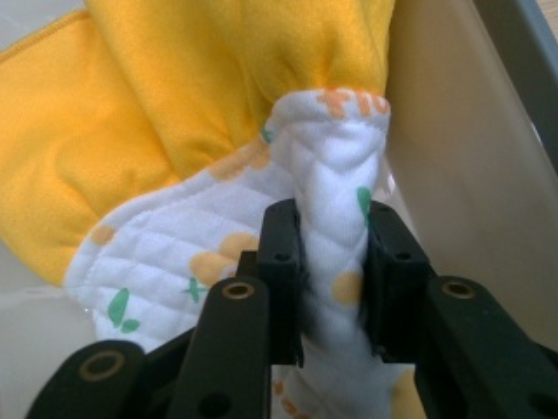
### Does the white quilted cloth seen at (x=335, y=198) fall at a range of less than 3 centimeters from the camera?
Nope

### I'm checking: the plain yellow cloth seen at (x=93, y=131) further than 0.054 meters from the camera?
Yep

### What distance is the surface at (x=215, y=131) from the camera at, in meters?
0.113 meters

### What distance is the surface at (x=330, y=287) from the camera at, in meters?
0.081 meters

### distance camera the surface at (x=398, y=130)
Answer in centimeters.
14.6 centimeters

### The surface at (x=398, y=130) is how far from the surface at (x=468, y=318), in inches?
3.9 inches

